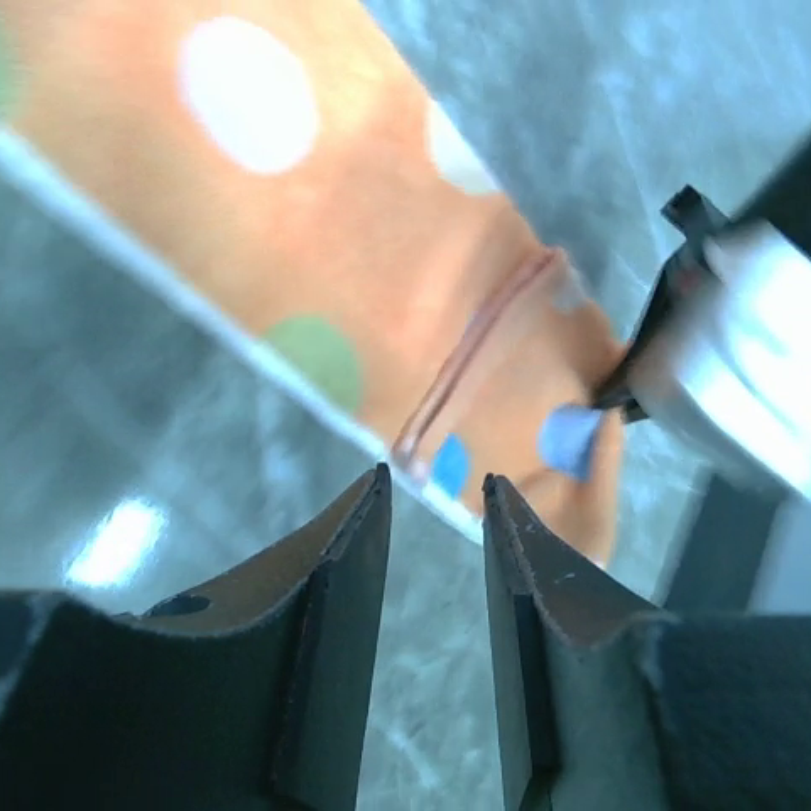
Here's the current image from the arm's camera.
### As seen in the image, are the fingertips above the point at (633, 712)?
yes

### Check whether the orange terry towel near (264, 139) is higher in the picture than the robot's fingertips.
yes

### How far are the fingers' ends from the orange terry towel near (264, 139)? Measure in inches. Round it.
6

